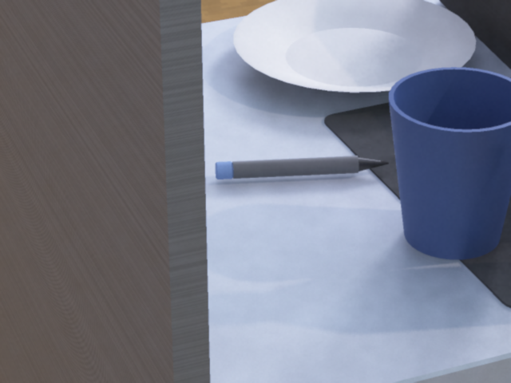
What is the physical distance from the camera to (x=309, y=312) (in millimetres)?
996

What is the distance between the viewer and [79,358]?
3.508 feet

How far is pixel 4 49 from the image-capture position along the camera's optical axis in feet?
3.62

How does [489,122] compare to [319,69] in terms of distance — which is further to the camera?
[319,69]

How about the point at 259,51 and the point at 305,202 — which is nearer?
the point at 305,202

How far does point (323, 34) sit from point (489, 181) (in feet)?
1.14

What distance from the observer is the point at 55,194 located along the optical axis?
104.0 cm

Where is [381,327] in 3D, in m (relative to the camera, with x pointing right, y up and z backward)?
(0.074, -0.080, -0.982)

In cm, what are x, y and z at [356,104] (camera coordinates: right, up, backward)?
(7.5, 6.4, -123.1)

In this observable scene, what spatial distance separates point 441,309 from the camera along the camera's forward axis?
998mm

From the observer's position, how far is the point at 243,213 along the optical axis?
1096 mm

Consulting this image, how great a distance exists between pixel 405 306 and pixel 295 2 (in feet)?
1.36

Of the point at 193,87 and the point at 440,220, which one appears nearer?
the point at 193,87

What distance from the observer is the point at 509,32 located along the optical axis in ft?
4.16

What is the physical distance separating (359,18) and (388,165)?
22.9 centimetres

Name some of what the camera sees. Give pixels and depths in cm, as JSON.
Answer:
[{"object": "marker", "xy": [294, 167], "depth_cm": 112.7}, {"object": "plate", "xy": [352, 41], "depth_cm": 131.2}]

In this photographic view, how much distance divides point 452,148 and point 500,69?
30.8 centimetres

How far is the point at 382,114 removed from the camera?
121.3 centimetres
